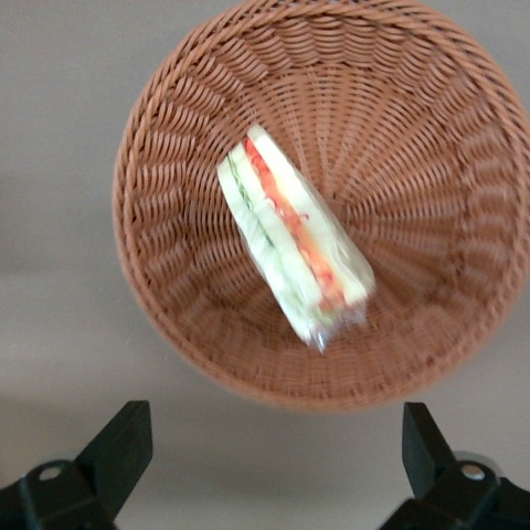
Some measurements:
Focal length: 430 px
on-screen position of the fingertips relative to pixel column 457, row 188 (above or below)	below
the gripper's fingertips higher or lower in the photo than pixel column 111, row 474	higher
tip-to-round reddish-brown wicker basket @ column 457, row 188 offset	5 in to the right, 3 in up, 7 in forward
